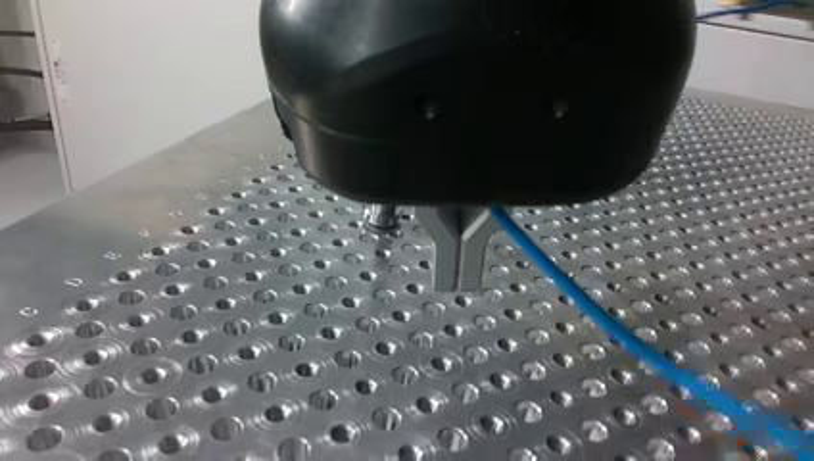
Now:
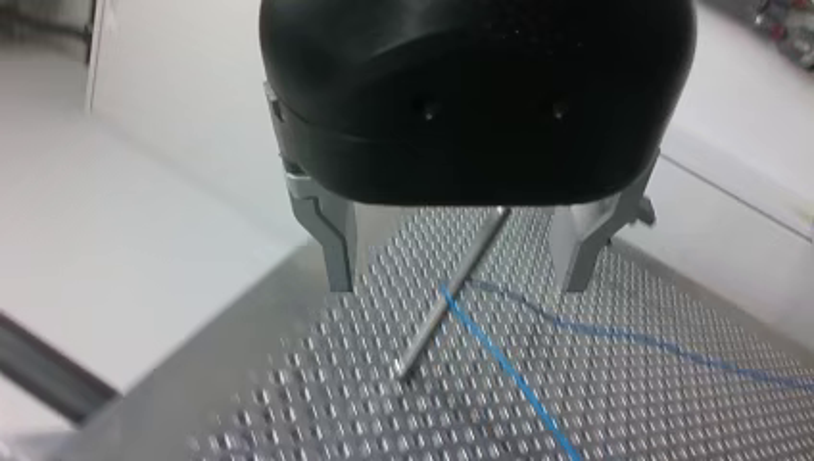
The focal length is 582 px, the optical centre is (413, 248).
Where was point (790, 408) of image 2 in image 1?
out of view
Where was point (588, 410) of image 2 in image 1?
[688, 227]
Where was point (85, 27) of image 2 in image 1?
[49, 114]
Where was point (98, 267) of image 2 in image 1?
hidden
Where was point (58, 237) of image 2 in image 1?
hidden
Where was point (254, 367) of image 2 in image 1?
[122, 254]
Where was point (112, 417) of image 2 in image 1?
out of view
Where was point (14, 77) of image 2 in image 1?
out of view
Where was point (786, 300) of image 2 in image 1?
out of view
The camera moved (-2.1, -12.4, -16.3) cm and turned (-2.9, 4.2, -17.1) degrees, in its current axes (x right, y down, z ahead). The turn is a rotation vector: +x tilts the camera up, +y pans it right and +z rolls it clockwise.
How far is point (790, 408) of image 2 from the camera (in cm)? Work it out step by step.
Match in image 1: out of view, so can't triangulate
Depth by eye ~ 65.3 cm
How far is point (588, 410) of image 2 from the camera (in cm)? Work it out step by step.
Match in image 1: (688, 227)
Lens distortion: small
Without the rotation = (688, 227) rotated by (2.9, -4.2, 17.1) degrees = (636, 272)
Parallax in y = 272 - 410 = -138 px
Pixels from centre = 272 - 248 = 24 px
Depth = (focal length * move down - pixels from centre * move ahead) / parallax = (582 * (-12.4) - 24 * (-16.3)) / (-138) = (-7216.8 - (-391.2)) / (-138) = -6825.6 / (-138) = 49.5 cm
